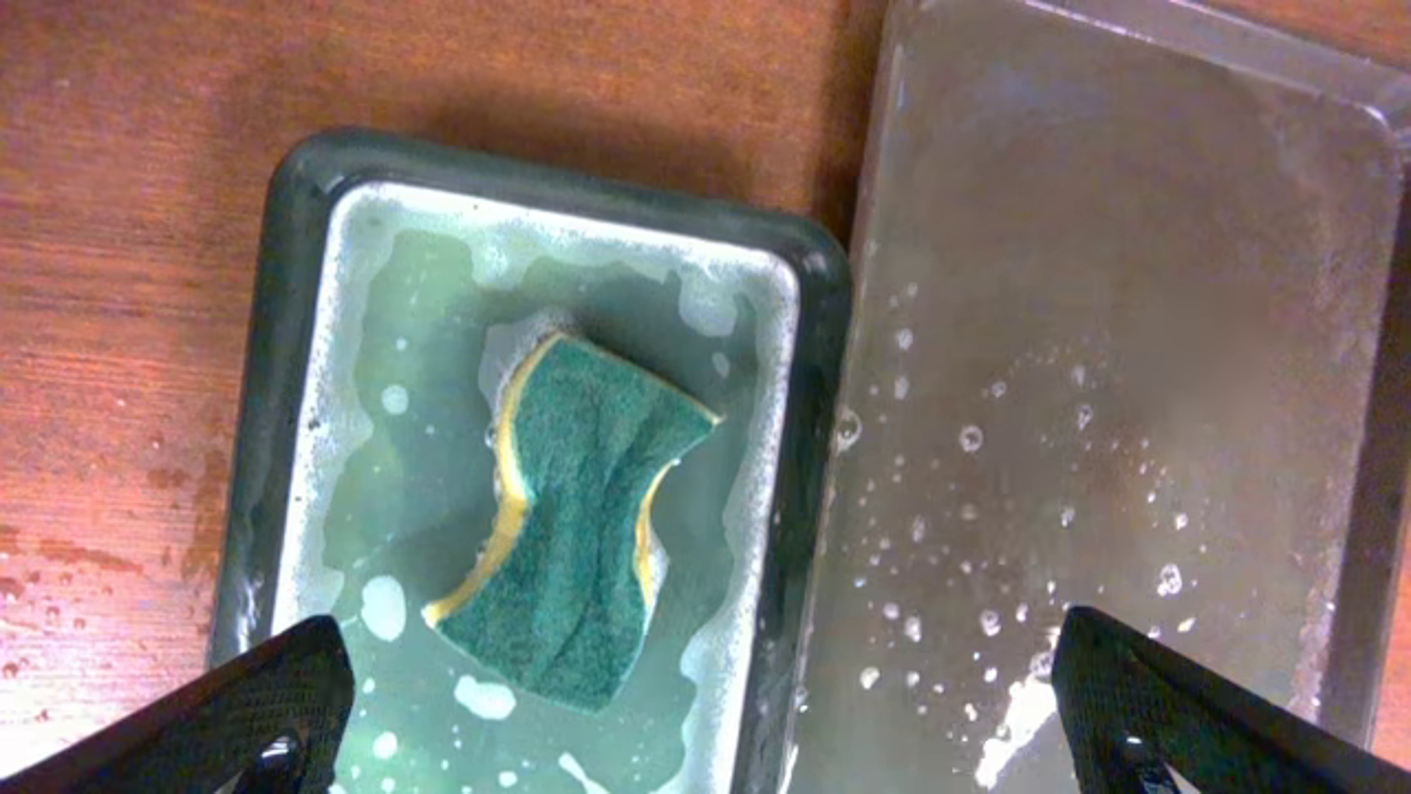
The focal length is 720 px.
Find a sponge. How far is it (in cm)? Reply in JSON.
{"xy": [545, 614], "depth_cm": 24.3}
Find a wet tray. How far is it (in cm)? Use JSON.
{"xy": [437, 245], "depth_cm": 25.6}
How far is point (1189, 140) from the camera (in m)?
0.329
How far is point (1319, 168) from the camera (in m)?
0.345
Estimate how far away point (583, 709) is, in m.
0.248
